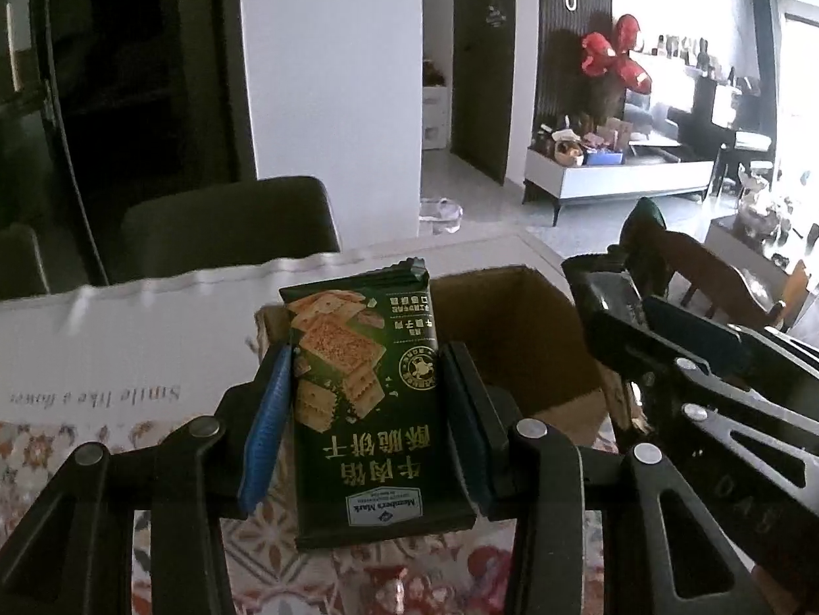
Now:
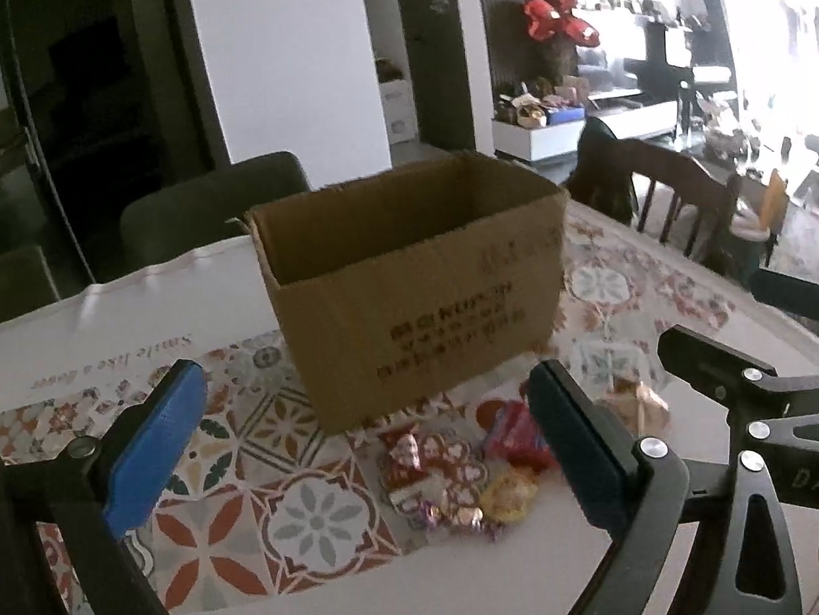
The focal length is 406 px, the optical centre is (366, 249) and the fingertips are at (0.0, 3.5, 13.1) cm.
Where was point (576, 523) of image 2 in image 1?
out of view
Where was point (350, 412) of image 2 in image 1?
[340, 535]
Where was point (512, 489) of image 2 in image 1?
out of view
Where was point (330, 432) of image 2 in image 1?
[316, 551]
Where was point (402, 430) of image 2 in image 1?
[391, 572]
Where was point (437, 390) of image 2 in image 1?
[434, 528]
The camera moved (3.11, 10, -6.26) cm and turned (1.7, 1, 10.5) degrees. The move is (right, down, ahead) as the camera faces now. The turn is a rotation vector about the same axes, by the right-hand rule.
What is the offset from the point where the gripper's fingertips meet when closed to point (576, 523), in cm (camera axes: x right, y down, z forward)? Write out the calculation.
Match in image 1: out of view, so can't triangulate
Estimated depth: about 19.7 cm
Right of the camera: about 14.0 cm
Down from the camera: about 18.2 cm
Offset = (right, down, depth) - fingertips = (14.0, 18.2, 19.7) - (0.0, 3.5, 13.1) = (14.0, 14.7, 6.6) cm
Between the fingers? no
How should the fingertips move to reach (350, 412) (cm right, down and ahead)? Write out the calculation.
Match in image 1: (340, 535)
Lens distortion: too large to triangulate
Estimated depth: about 29.8 cm
Right of the camera: about -1.2 cm
Down from the camera: about 12.7 cm
Offset = (right, down, depth) - fingertips = (-1.2, 12.7, 29.8) - (0.0, 3.5, 13.1) = (-1.2, 9.2, 16.7) cm
Between the fingers? no
